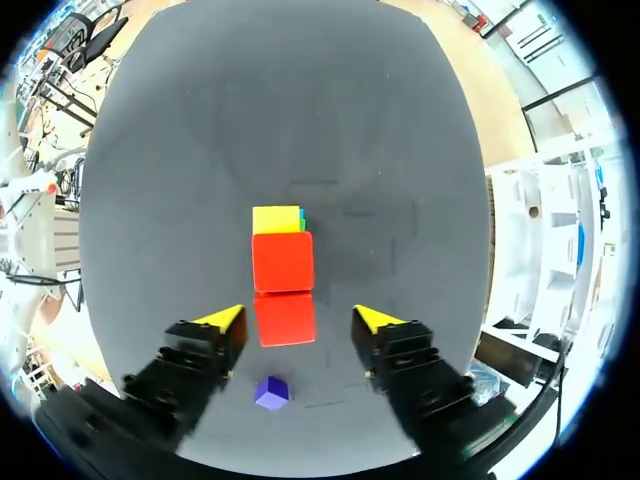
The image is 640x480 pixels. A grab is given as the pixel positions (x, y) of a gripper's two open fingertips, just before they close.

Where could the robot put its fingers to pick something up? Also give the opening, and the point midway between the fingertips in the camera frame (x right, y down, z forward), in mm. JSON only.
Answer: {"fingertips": [[243, 281], [324, 278]], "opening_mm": 53, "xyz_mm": [-15, 30, 132]}

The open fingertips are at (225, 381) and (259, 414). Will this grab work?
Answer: No

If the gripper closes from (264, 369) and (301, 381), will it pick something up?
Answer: No

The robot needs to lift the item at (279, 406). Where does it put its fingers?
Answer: [[247, 388], [296, 392]]

